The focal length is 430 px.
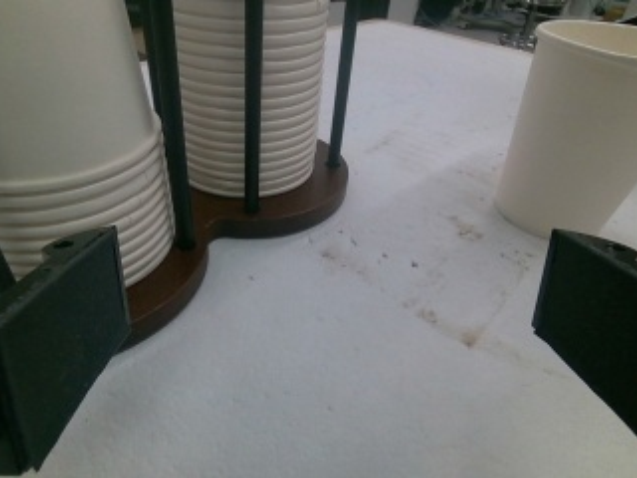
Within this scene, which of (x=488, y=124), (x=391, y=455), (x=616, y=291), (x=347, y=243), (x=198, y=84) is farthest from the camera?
(x=488, y=124)

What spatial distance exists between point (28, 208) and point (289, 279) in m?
0.10

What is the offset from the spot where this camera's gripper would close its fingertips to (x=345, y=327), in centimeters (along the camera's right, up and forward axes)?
(0.8, -2.6, 5.2)

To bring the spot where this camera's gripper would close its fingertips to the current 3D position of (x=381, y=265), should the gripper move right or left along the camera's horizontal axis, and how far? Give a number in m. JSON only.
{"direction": "right", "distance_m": 0.026}

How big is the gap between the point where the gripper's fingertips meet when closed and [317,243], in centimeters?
9.1

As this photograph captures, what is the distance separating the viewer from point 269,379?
144 millimetres

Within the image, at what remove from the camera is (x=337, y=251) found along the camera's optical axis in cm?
20.1

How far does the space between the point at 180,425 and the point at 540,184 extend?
19.2 cm

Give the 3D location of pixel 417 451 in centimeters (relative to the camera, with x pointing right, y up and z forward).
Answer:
(2.9, -6.3, 13.1)

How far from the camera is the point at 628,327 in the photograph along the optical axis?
0.246 feet

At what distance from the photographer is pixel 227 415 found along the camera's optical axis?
13.2cm

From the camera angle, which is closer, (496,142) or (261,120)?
(261,120)

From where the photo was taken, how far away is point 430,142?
1.020 ft

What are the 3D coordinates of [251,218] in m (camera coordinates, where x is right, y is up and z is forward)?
(-0.031, 0.010, 0.198)

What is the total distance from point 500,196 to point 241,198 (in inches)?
5.59

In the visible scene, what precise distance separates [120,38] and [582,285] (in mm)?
133

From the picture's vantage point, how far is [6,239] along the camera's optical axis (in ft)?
0.41

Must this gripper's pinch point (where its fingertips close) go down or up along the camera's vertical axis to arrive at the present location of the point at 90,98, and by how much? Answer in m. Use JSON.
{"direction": "up", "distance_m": 0.047}

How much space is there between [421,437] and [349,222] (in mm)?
113

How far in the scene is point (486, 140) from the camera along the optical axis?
1.057 ft

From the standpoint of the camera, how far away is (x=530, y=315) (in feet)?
0.60

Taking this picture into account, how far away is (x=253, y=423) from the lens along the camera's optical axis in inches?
5.16

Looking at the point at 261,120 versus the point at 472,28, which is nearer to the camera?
the point at 261,120

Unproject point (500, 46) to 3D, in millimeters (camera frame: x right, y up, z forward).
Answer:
(234, 248, 571)

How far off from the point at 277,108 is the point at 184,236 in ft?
0.22

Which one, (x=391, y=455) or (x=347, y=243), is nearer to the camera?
(x=391, y=455)

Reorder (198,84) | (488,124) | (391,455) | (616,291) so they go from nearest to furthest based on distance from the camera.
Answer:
1. (616,291)
2. (391,455)
3. (198,84)
4. (488,124)
